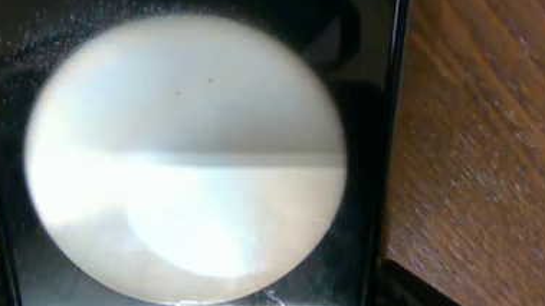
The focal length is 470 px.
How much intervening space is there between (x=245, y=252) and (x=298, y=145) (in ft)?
0.071

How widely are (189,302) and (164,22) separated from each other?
0.052 m

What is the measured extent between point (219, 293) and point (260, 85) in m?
0.040

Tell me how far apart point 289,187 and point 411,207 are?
0.107 ft

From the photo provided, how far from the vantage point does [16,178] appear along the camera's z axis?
0.076 m

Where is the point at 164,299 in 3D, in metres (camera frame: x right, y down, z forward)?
(-0.020, 0.027, 0.087)

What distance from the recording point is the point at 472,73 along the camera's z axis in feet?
0.304

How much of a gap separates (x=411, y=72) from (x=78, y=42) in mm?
60

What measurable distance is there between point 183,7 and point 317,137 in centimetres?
3.1

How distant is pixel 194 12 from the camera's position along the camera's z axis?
0.070m

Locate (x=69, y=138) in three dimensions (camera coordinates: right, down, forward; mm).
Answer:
(-34, -2, 74)

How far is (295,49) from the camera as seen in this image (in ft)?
0.246

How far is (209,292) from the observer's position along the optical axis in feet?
0.287

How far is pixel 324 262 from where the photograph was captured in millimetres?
91

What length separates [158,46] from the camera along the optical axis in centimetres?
7.1

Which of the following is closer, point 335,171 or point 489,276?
point 335,171

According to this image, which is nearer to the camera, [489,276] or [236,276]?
[236,276]

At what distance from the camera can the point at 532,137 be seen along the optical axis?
0.327 feet

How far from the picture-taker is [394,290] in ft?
0.303

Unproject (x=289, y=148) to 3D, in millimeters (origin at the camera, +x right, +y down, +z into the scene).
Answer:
(3, -1, 80)
